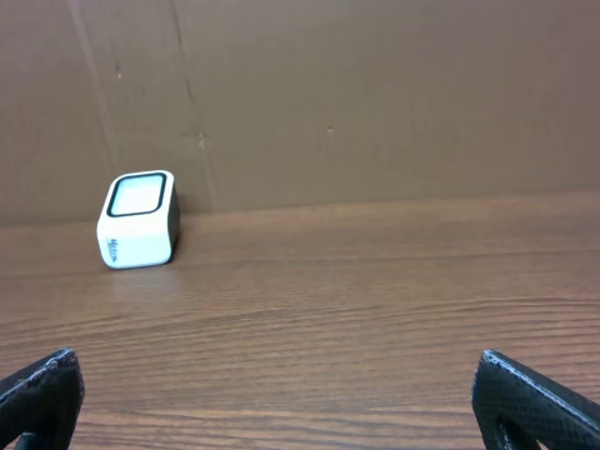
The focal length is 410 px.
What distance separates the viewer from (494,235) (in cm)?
51.5

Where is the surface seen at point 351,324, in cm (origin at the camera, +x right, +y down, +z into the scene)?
(4.8, 9.3, 38.4)

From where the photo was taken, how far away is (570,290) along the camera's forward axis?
0.41 m

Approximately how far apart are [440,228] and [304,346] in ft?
0.91

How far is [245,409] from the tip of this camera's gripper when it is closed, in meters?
0.24

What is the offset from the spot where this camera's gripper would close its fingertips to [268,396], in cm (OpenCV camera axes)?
(-1.9, 9.9, 22.0)

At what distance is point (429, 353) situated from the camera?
13.60 inches

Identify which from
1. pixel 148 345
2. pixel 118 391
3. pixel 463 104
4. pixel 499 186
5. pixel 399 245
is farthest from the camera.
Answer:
pixel 499 186

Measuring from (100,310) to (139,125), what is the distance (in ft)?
0.97

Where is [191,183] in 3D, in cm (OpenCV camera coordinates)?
(-17.1, -6.6, 63.3)

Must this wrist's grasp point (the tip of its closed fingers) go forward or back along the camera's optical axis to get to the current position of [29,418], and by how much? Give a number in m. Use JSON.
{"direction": "back", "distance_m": 0.022}

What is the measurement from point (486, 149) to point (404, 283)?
28.6 cm

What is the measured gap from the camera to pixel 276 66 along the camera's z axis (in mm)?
554

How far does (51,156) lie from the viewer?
2.028 ft

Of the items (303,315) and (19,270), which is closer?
(303,315)

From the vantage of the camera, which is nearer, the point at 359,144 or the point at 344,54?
the point at 344,54

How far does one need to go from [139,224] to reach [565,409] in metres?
0.48

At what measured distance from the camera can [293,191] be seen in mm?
635

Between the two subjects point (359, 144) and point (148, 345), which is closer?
point (148, 345)

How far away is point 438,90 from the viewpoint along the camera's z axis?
56.6 centimetres

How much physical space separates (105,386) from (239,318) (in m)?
0.13

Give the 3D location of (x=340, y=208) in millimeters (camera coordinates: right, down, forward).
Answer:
(61, -26, 626)

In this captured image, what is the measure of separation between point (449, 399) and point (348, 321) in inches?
4.43

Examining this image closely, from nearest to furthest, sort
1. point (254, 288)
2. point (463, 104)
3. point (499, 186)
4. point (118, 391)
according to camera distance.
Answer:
point (118, 391) < point (254, 288) < point (463, 104) < point (499, 186)

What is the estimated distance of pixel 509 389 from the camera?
0.08 metres

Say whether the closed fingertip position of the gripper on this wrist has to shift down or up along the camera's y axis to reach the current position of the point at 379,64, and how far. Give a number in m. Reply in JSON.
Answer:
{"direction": "up", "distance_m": 0.251}

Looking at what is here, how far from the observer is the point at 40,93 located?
22.64 inches
